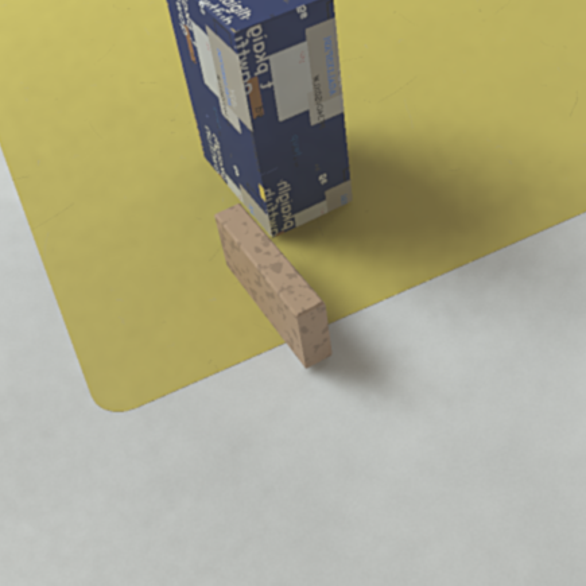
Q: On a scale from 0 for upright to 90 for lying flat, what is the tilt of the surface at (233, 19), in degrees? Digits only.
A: 89
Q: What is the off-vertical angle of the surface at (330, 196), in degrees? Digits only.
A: 0
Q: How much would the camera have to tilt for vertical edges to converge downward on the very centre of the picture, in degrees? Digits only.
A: 43
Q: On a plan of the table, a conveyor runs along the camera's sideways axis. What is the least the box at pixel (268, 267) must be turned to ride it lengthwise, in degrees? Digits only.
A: 60
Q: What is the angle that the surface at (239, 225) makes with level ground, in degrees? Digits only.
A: 0
